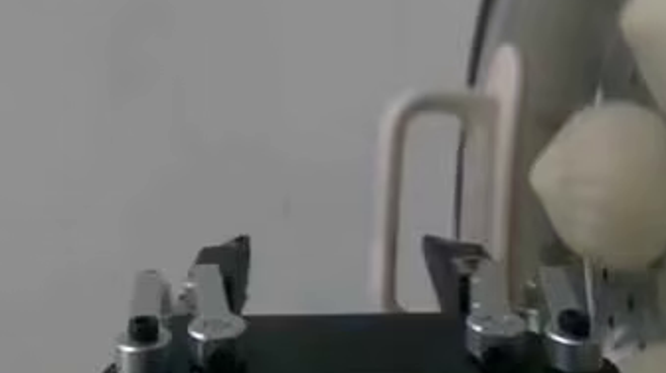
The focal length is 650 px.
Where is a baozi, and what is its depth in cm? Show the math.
Position in the image: (603, 178)
Edge pixels: (577, 251), (648, 109)
Apparent size = √((648 - 577)² + (251 - 109)²) = 159 px
True size ≈ 6.8 cm
Distance from the camera = focal length × true size / apparent size = 650 × 6.8 / 159 = 27.8 cm
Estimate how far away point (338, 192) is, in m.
0.541
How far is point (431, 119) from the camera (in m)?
0.533
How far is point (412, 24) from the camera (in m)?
0.525
